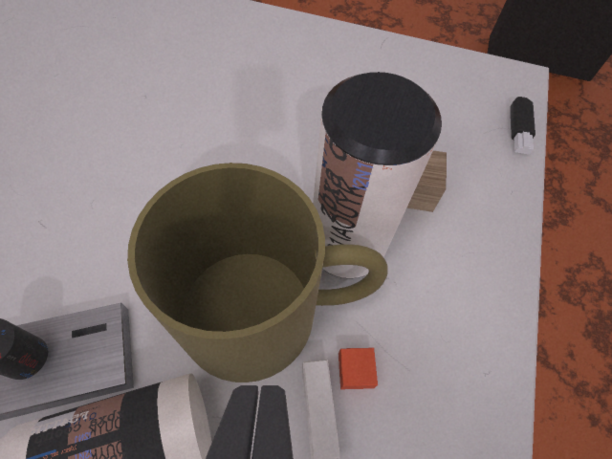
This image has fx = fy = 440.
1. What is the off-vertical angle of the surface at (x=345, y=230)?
0 degrees.
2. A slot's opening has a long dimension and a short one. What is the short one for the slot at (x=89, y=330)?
0.5 centimeters.
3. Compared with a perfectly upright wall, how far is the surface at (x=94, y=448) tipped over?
90 degrees.
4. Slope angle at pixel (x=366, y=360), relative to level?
0 degrees.
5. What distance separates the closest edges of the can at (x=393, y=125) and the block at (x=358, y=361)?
4.8 centimeters.
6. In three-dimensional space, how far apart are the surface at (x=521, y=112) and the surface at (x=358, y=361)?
24.6 centimeters.
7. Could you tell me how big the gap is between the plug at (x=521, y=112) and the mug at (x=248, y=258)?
18.2 centimeters.
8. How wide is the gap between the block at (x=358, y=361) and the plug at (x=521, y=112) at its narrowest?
20.1 centimeters.
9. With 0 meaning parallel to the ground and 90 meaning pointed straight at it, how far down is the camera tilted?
62 degrees.
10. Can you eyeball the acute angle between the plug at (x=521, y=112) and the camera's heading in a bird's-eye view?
7 degrees.
